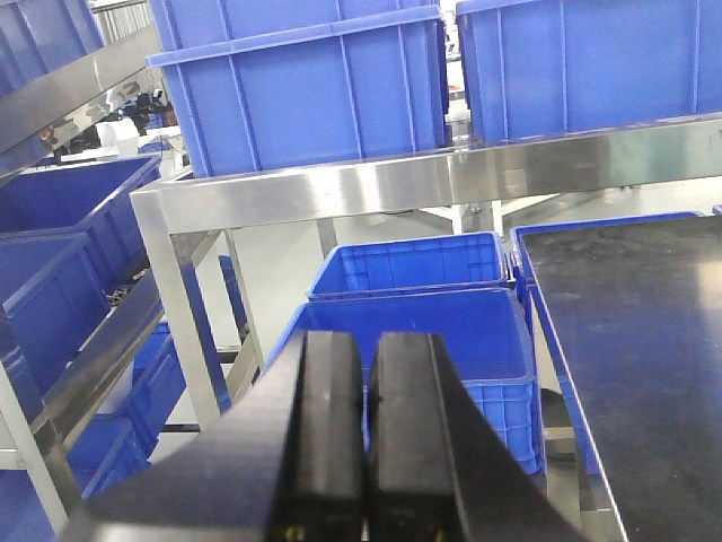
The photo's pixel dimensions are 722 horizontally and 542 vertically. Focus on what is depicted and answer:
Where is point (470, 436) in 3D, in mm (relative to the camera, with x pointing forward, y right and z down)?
(83, 18, 28)

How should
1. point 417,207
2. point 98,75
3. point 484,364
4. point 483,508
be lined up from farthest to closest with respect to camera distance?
point 484,364
point 98,75
point 417,207
point 483,508

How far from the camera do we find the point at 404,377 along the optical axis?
97 mm

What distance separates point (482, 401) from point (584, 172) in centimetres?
38.5

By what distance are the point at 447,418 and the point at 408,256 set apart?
4.467 ft

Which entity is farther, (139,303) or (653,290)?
(139,303)

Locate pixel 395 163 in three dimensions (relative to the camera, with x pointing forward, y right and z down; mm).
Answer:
(615, 50, -91)

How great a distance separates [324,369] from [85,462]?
3.959 feet

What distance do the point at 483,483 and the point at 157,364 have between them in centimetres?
134.0

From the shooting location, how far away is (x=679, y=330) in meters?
0.41

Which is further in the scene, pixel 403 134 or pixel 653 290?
pixel 403 134

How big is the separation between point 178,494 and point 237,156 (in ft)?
2.15

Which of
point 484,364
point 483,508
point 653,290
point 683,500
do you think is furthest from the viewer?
point 484,364

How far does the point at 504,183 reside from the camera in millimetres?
603

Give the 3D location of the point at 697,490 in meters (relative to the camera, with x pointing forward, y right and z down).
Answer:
(0.272, 0.169, 0.119)

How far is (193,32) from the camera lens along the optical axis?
65.0 centimetres

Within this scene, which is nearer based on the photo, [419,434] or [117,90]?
[419,434]

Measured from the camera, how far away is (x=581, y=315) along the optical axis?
0.45 metres

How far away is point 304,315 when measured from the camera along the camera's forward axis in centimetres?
107.8

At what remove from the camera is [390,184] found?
62.3 cm

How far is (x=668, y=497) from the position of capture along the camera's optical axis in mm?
271

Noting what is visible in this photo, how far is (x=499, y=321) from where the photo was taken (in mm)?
1106

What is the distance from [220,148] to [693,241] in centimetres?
52.8
